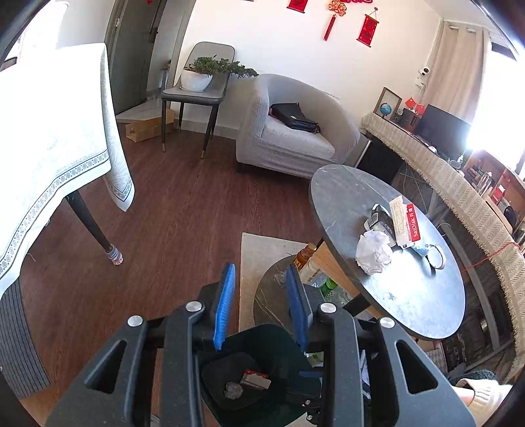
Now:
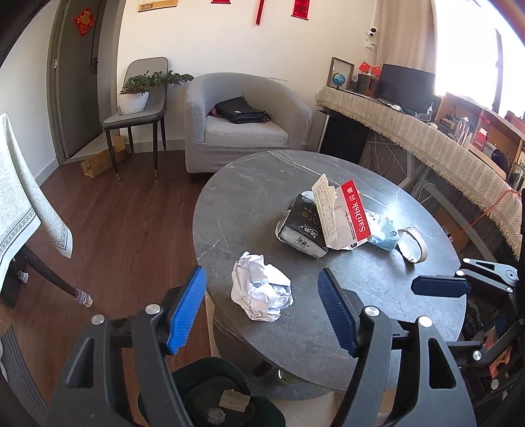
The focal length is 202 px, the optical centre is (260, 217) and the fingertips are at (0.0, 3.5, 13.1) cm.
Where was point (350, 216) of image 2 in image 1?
[408, 226]
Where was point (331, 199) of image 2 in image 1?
[403, 212]
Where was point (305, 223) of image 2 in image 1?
[386, 223]
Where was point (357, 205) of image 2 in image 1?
[414, 220]
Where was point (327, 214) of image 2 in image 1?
[399, 221]
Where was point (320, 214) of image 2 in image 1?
[394, 220]
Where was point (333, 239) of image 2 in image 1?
[402, 236]
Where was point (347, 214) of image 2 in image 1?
[407, 225]
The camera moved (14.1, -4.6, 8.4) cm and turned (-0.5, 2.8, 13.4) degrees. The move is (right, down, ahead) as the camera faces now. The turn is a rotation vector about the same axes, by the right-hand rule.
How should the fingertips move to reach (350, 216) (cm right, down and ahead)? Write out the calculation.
In image 1: (408, 226)
Lens distortion: too large to triangulate
Depth by eye: about 21.3 cm
Right of the camera: about 10.2 cm
Down from the camera: about -0.2 cm
Offset = (right, down, depth) - fingertips = (10.2, -0.2, 21.3) - (0.0, 3.5, 13.1) = (10.2, -3.7, 8.2) cm
Between the fingers? no
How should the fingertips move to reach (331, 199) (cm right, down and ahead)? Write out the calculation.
In image 1: (403, 212)
Lens distortion: too large to triangulate
Depth by eye: about 19.9 cm
Right of the camera: about 7.3 cm
Down from the camera: about -1.9 cm
Offset = (right, down, depth) - fingertips = (7.3, -1.9, 19.9) - (0.0, 3.5, 13.1) = (7.3, -5.4, 6.8) cm
Between the fingers? no
